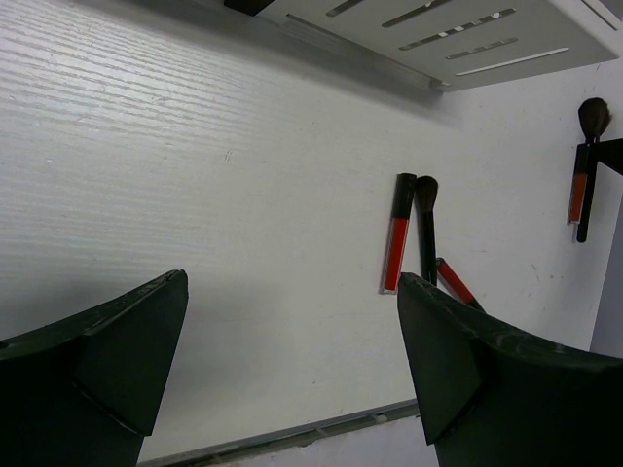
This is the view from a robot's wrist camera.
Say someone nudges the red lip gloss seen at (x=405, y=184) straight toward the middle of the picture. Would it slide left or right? left
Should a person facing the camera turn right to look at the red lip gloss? no
